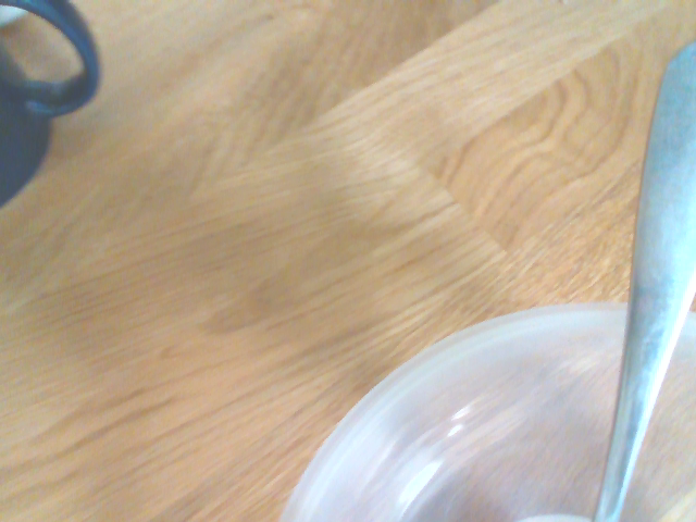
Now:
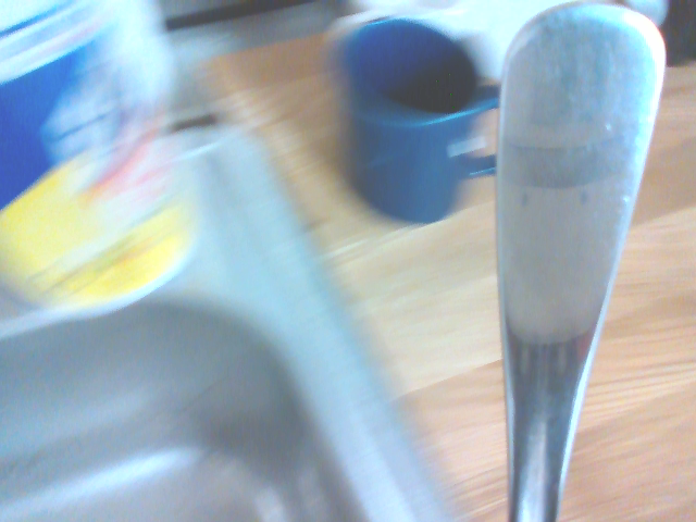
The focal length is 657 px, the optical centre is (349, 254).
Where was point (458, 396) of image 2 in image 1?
[39, 450]
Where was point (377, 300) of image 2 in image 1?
out of view
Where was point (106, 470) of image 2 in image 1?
out of view
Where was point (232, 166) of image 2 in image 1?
out of view
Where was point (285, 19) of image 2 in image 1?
out of view
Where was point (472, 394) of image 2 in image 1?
[61, 441]
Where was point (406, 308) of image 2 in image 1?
out of view
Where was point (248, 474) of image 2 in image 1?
out of view
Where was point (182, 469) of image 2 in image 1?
out of view
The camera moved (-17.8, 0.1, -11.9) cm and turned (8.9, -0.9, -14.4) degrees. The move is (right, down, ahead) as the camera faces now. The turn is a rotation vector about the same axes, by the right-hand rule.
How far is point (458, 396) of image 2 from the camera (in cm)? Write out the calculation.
Same point in image 1: (39, 450)
Lens distortion: small
With the camera's turn undone = (39, 450) rotated by (-8.9, 0.9, 14.4) degrees = (-18, 476)
Shift in x = -18 - 458 = -476 px
Pixels from centre = -18 - 349 = -367 px
Depth = (focal length * move right - pixels from centre * move ahead) / shift = (657 * (-17.8) - (-367) * (-11.9)) / (-476) = (-11694.6 - 4367.3) / (-476) = -16061.9 / (-476) = 33.7 cm
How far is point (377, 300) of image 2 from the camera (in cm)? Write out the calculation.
Same point in image 1: out of view, so can't triangulate
Estimated depth: about 36.8 cm
